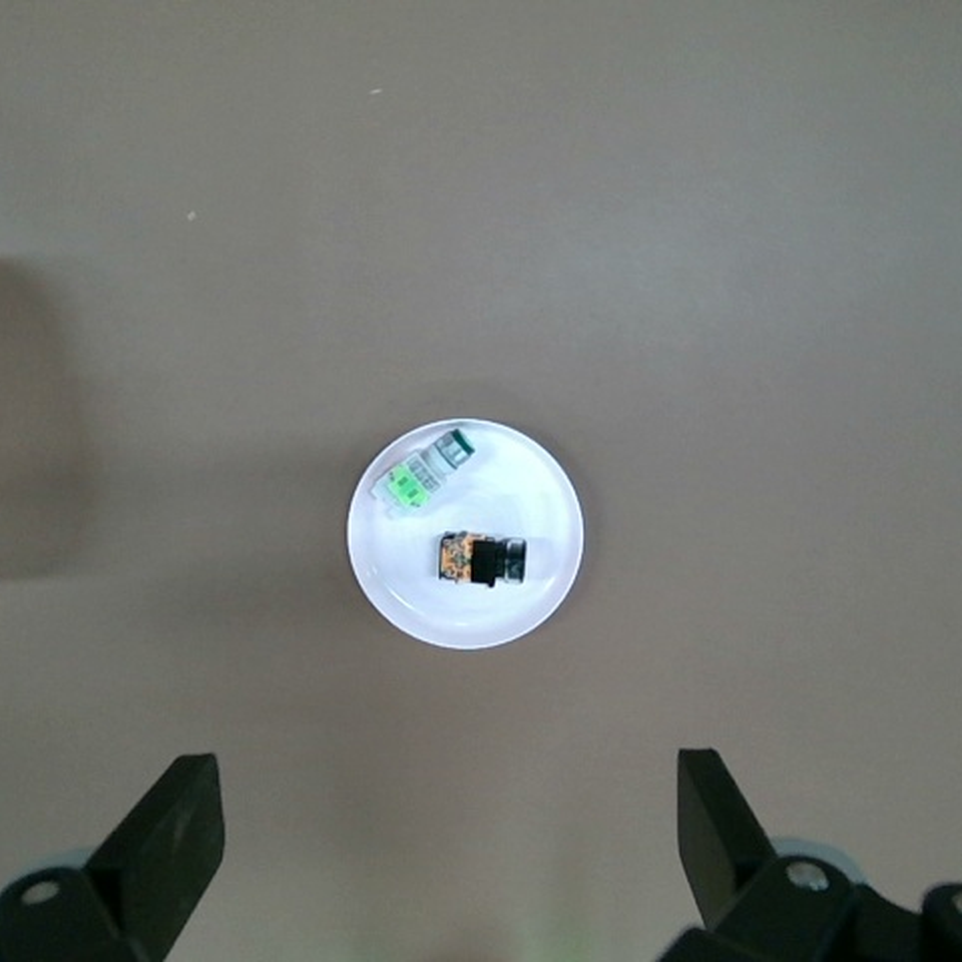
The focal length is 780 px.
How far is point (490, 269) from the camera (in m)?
0.590
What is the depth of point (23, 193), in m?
0.587
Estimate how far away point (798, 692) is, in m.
0.642
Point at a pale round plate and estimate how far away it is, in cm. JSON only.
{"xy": [510, 492], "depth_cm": 61.6}
